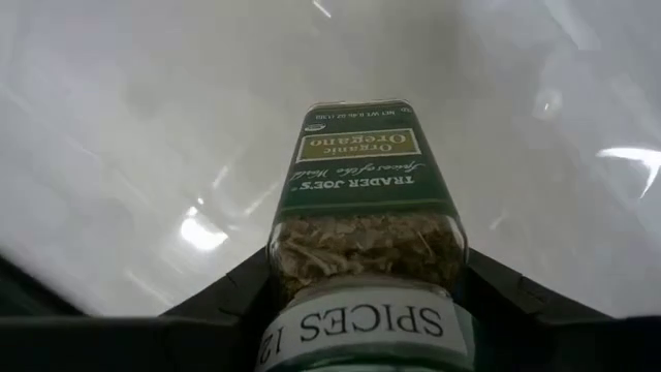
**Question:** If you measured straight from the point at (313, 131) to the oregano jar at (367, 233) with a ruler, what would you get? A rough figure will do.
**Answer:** about 4 cm

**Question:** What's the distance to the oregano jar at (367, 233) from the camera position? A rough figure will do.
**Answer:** about 7 cm

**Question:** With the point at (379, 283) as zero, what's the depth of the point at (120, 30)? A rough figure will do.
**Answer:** about 13 cm

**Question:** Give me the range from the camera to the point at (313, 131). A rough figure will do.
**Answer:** about 10 cm

